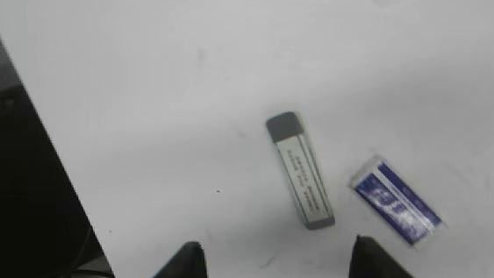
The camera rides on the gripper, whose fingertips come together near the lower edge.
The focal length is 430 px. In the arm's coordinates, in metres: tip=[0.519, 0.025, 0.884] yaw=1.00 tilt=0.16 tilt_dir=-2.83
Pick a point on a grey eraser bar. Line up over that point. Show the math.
Grey eraser bar: at (300, 170)
Where the gripper would land: (300, 172)
Gap right in the image ≈ -0.001 m
Gap up in the image ≈ 0.001 m
Image right, in the arm's axes = (cos(yaw), sin(yaw)) = (cos(1.00), sin(1.00)) = (0.540, 0.841)
Image up, in the arm's axes = (-sin(yaw), cos(yaw)) = (-0.841, 0.540)
Move = gap right × image right + gap up × image up = -0.001 × (0.540, 0.841) + 0.001 × (-0.841, 0.540) = (-0.001, 0.000) m
New position = tip + move = (0.519, 0.025) + (-0.001, 0.000) = (0.518, 0.025) m
Distance to move = √((-0.001)² + 0.000²) = 0.001 m
Lined up to begin with (within 0.02 m)? 0.001 < 0.02, so yes
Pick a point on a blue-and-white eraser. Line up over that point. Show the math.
Blue-and-white eraser: at (397, 202)
Where the gripper would land: (300, 172)
Gap right in the image ≈ 0.048 m
Gap up in the image ≈ -0.013 m
Image right, in the arm's axes = (cos(yaw), sin(yaw)) = (cos(1.00), sin(1.00)) = (0.540, 0.841)
Image up, in the arm's axes = (-sin(yaw), cos(yaw)) = (-0.841, 0.540)
Move = gap right × image right + gap up × image up = 0.048 × (0.540, 0.841) + (-0.013) × (-0.841, 0.540) = (0.037, 0.033) m
New position = tip + move = (0.519, 0.025) + (0.037, 0.033) = (0.556, 0.058) m
Distance to move = √(0.037² + 0.033²) = 0.050 m
Lined up to begin with (within 0.02 m)? 0.050 ≥ 0.02, so no
